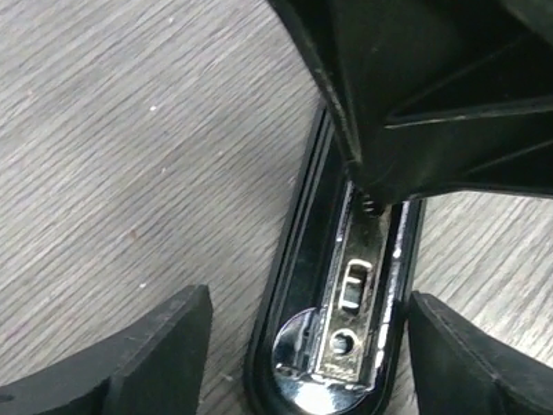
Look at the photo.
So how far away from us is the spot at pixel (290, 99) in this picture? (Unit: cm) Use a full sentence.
From where the picture was taken, the spot at pixel (290, 99) is about 17.8 cm away.
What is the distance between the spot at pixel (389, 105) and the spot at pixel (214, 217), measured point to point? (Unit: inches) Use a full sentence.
A straight line from the spot at pixel (389, 105) to the spot at pixel (214, 217) would be 3.3 in long.
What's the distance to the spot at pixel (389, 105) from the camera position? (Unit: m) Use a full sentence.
In camera coordinates, the spot at pixel (389, 105) has a depth of 0.094 m.
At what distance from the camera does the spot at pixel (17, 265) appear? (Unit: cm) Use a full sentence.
The z-distance from the camera to the spot at pixel (17, 265) is 15.7 cm.
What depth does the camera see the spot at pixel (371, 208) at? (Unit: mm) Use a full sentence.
The spot at pixel (371, 208) lies at roughly 136 mm from the camera.
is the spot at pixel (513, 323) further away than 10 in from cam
No
